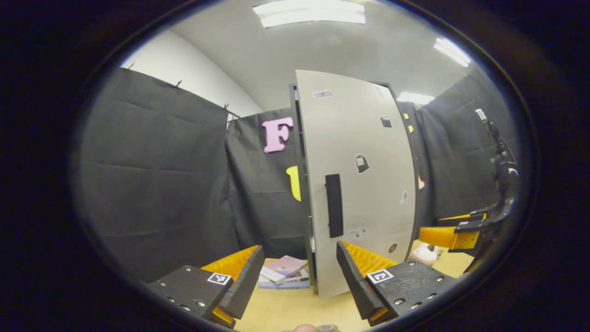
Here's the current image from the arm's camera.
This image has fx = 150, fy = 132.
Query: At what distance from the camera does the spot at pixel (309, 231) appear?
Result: approx. 43.7 centimetres
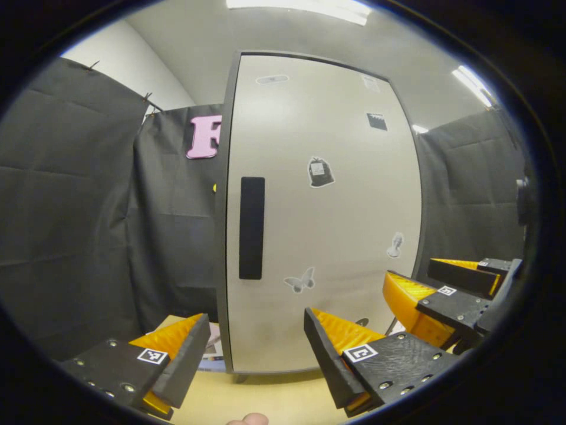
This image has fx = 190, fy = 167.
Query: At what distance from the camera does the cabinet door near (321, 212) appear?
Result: approx. 28.1 centimetres
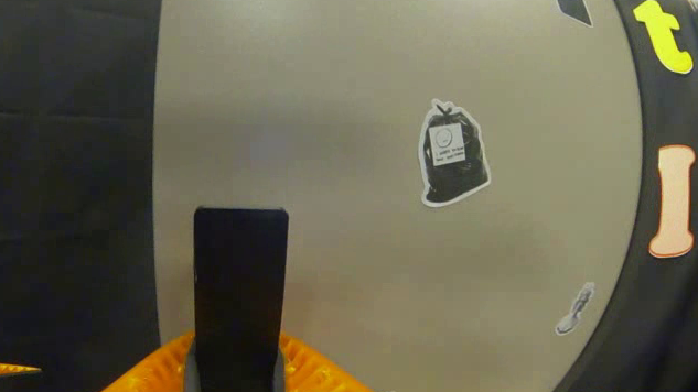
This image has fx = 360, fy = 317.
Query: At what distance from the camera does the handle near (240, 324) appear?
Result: approx. 10.5 centimetres
